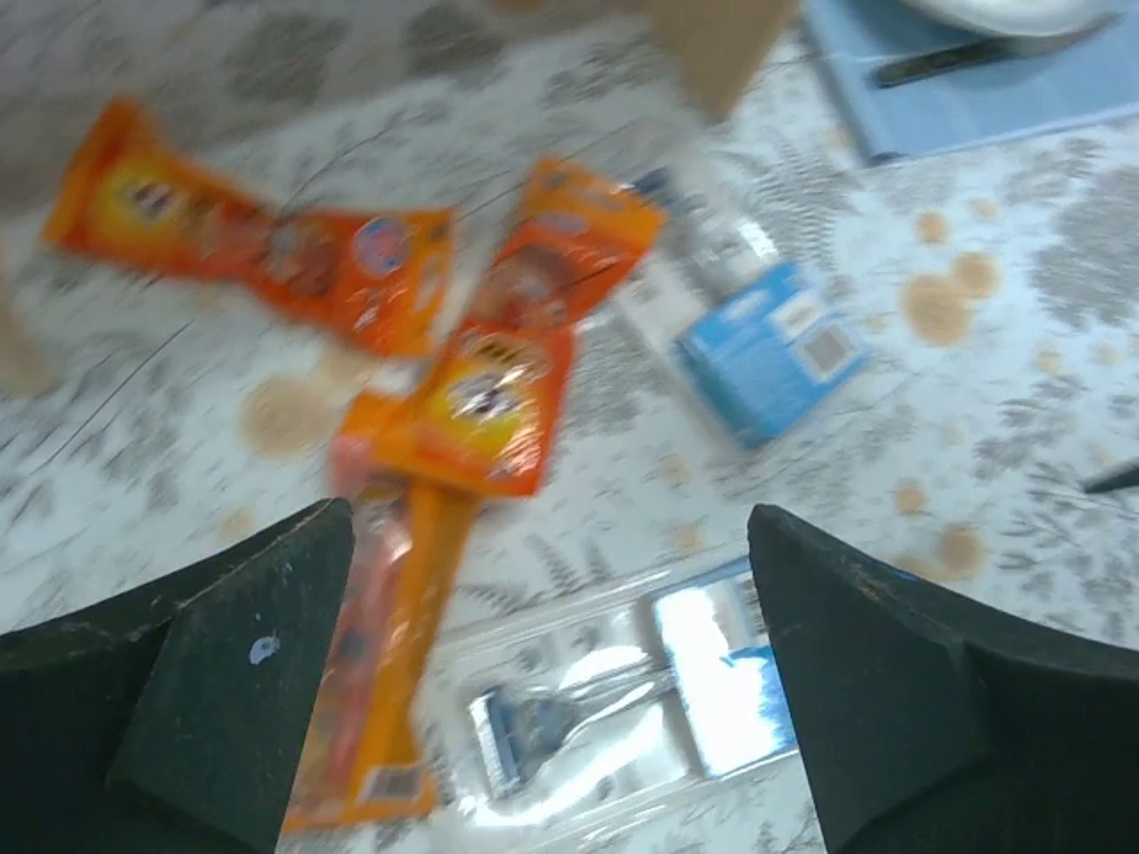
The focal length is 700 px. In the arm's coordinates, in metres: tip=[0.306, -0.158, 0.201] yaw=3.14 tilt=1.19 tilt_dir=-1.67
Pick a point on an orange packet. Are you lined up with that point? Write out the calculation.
Orange packet: pixel (472, 431)
Going straight down, the gripper lands at: (468, 586)
Error right in the picture ≈ -0.004 m
Error up in the picture ≈ 0.062 m
Picture right, in the arm's axes = (cos(yaw), sin(yaw)) = (cos(3.14), sin(3.14)) = (-1.000, 0.002)
Picture up, in the arm's axes = (-sin(yaw), cos(yaw)) = (-0.002, -1.000)
Move = error right × picture right + error up × picture up = -0.004 × (-1.000, 0.002) + 0.062 × (-0.002, -1.000) = (0.004, -0.062) m
Target = tip + move = (0.306, -0.158) + (0.004, -0.062) = (0.310, -0.220) m
Distance to move = √(0.004² + (-0.062)²) = 0.062 m
Lined up (within 0.02 m)? 0.062 ≥ 0.02, so no
